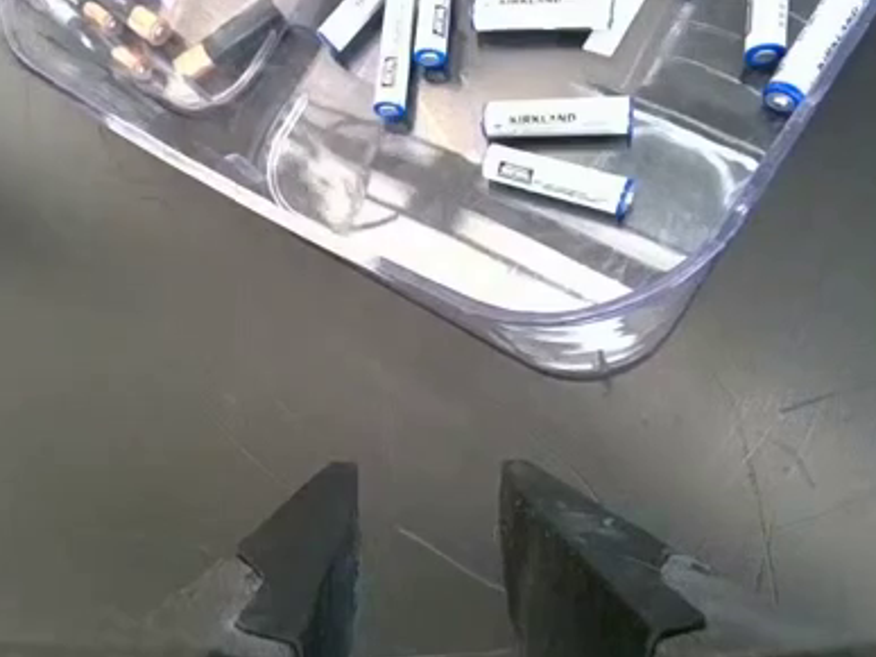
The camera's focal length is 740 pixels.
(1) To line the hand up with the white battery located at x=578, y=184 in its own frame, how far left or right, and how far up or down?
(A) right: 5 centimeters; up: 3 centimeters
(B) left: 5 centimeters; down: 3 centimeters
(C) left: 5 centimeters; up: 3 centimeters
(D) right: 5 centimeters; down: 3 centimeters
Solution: A
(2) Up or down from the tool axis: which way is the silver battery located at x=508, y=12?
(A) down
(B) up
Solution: B
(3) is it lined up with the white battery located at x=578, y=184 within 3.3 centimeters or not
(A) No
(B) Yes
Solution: A
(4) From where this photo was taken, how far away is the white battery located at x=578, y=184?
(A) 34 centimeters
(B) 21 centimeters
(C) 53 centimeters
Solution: B
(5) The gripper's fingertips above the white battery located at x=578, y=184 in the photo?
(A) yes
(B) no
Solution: B
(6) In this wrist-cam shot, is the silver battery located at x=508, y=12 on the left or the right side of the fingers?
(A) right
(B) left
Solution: A
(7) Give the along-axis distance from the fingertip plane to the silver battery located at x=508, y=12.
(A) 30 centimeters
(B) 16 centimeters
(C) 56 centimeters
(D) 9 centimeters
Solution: B
